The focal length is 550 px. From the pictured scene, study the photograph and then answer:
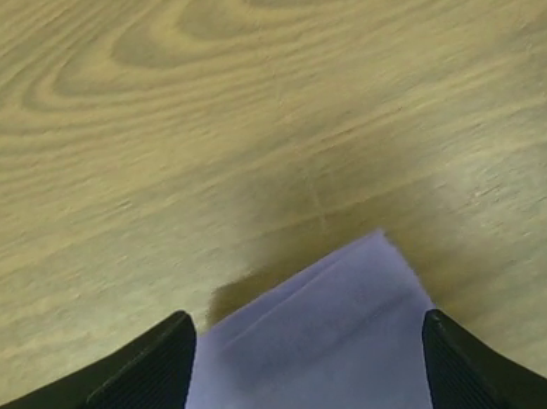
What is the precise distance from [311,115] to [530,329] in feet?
0.28

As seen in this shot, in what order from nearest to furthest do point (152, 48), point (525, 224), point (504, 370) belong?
point (504, 370), point (525, 224), point (152, 48)

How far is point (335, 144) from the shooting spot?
155 mm

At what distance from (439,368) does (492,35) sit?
90 mm

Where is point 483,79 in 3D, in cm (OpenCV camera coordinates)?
(5.7, -3.4, 14.8)

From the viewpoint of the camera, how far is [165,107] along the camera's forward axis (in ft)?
0.54

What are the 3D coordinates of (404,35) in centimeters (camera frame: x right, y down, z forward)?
(3.6, -4.6, 15.2)

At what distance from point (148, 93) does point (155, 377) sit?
0.278 feet

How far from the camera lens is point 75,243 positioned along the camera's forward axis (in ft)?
0.56

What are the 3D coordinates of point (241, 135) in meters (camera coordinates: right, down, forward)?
(-0.009, -0.019, 0.161)

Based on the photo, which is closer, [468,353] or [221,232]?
[468,353]

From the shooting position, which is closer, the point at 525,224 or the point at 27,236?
the point at 525,224

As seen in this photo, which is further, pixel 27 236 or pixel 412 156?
pixel 27 236

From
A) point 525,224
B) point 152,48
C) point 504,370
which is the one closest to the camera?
point 504,370

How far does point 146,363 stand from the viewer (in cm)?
11.3

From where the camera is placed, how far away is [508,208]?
0.15m

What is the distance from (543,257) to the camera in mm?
144

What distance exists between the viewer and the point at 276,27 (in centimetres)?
15.9

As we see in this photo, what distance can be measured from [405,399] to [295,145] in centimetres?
7.9

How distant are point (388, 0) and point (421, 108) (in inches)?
1.21

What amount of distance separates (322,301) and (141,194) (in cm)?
6.1

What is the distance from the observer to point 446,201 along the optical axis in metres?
0.15

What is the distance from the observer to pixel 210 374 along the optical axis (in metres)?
0.16
